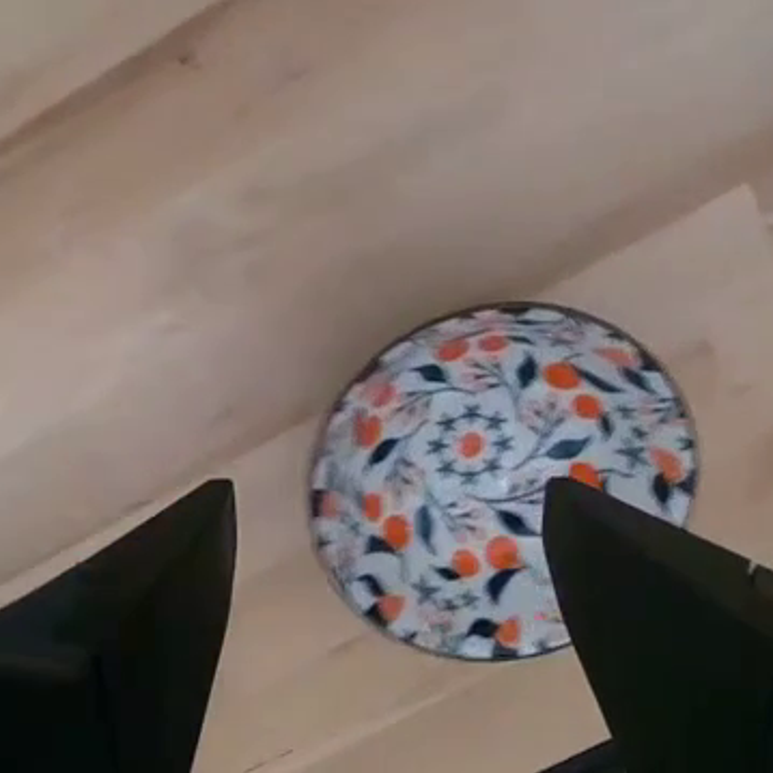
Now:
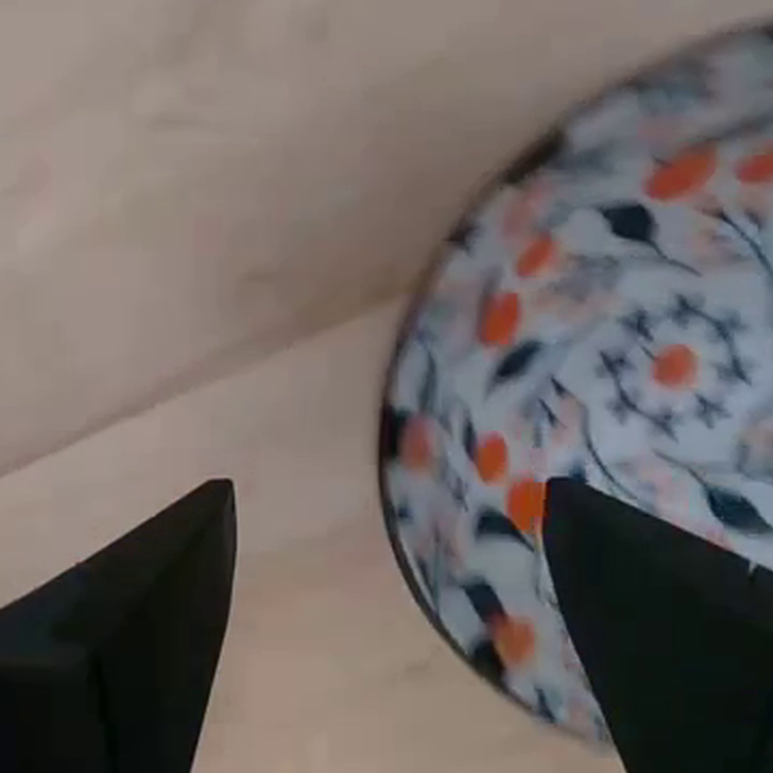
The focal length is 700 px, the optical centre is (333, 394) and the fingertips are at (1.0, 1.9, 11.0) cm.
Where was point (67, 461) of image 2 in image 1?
[104, 538]
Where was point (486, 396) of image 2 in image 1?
[366, 473]
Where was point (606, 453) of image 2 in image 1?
[439, 497]
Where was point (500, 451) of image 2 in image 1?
[378, 503]
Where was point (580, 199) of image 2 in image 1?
[403, 367]
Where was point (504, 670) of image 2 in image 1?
[387, 624]
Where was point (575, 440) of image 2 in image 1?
[421, 491]
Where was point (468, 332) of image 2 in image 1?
[351, 443]
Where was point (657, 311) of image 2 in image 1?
[456, 415]
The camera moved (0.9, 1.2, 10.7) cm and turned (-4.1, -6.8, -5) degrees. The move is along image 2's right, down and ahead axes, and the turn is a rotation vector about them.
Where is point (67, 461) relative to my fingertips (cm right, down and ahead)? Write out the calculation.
Same point in image 1: (104, 538)
Lens distortion: small
Without the rotation = (104, 538) rotated by (4.1, 6.8, 5) degrees = (186, 467)
Parallax in x = 186 - 67 = 119 px
Pixels from centre = 186 - 333 = -147 px
Depth = (focal length * move right - pixels from centre * move ahead) / parallax = (700 * 0.9 - (-147) * 10.7) / 119 = (630 - (-1572.9)) / 119 = 2202.9 / 119 = 18.5 cm
Right of the camera = (x - centre x) * depth / focal length = (67 - 333) * 18.5 / 700 = -7.0 cm
Down from the camera = (y - centre y) * depth / focal length = (461 - 394) * 18.5 / 700 = 1.8 cm
Offset = (right, down, depth) - fingertips = (-7.0, 1.8, 18.5) - (1.0, 1.9, 11.0) = (-8.0, -0.1, 7.5) cm
Between the fingers? no
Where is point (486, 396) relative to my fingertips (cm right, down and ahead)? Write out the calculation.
Same point in image 1: (366, 473)
Lens distortion: small
Without the rotation = (366, 473) rotated by (4.1, 6.8, 5) degrees = (445, 429)
Parallax in x = 445 - 486 = -41 px
Pixels from centre = 445 - 333 = 112 px
Depth = (focal length * move right - pixels from centre * move ahead) / parallax = (700 * 0.9 - 112 * 10.7) / (-41) = (630 - 1198.4) / (-41) = -568.4 / (-41) = 13.9 cm
Right of the camera = (x - centre x) * depth / focal length = (486 - 333) * 13.9 / 700 = 3.0 cm
Down from the camera = (y - centre y) * depth / focal length = (396 - 394) * 13.9 / 700 = 0.0 cm
Offset = (right, down, depth) - fingertips = (3.0, 0.0, 13.9) - (1.0, 1.9, 11.0) = (2.0, -1.9, 2.9) cm
Between the fingers? no
